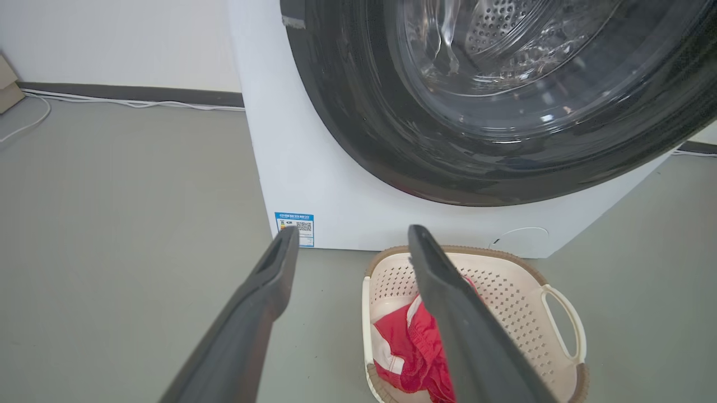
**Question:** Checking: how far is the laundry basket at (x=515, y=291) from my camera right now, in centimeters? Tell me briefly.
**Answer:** It's about 44.9 centimeters away.

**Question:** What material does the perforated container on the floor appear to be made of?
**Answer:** It appears to be made of plastic.

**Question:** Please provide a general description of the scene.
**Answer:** A white front-loading washing machine with a dark-rimmed round door stands on a plain grey floor against a white wall. In front of it is a pale basket holding red and white fabric. Two dark gripper fingers extend into the view from the bottom edge.

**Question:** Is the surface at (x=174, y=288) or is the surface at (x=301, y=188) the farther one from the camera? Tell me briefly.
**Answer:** That would be the surface at (x=174, y=288).

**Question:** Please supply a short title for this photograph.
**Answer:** Gripper Before a Laundry Appliance

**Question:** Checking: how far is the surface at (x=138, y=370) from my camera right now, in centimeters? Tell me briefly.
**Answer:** Roughly 40.2 centimeters.

